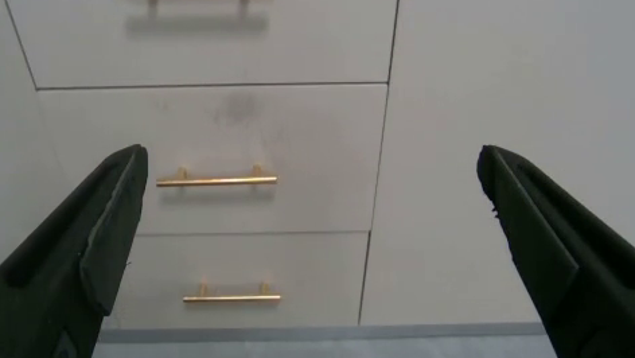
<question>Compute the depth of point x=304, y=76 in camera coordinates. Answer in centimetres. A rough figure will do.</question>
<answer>48 centimetres.</answer>
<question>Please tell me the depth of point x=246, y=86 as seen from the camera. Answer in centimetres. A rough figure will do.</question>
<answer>48 centimetres.</answer>
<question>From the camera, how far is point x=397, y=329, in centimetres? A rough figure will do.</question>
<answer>82 centimetres.</answer>
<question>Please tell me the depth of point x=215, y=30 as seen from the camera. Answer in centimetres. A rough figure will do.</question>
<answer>44 centimetres.</answer>
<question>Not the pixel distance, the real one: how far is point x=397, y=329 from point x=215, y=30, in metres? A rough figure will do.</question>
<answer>0.62 metres.</answer>
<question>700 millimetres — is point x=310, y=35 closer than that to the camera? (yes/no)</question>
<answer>Yes.</answer>
